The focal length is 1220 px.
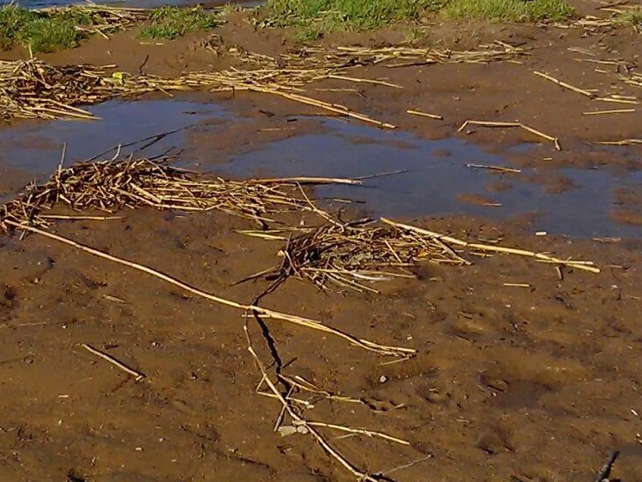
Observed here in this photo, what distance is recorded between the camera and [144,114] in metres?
7.78

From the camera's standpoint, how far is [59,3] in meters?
11.8

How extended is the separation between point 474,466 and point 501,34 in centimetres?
585

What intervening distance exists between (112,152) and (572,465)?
3824 millimetres

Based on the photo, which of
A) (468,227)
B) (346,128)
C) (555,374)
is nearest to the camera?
(555,374)

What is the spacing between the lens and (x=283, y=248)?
5593 millimetres

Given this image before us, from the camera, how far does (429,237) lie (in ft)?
18.5

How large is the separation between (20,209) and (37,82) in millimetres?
2406

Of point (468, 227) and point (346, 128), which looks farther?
point (346, 128)

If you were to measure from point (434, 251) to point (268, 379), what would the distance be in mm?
1334

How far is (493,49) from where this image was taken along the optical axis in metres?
8.88

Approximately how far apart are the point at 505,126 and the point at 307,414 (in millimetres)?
3480

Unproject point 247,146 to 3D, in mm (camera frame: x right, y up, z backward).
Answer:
(-427, 549, -7044)

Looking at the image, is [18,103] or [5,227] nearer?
[5,227]

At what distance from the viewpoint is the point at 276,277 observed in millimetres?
5294

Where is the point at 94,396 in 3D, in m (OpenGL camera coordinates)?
(-0.81, -0.56, -4.35)

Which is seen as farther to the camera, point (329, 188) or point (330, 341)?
point (329, 188)

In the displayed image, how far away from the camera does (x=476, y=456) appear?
13.1 ft

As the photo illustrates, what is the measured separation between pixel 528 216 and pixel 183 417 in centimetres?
237

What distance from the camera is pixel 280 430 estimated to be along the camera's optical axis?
13.6 ft

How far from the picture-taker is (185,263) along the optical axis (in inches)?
215

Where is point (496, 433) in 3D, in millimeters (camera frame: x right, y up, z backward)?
(582, -641, -4127)

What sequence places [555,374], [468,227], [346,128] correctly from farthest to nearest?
1. [346,128]
2. [468,227]
3. [555,374]
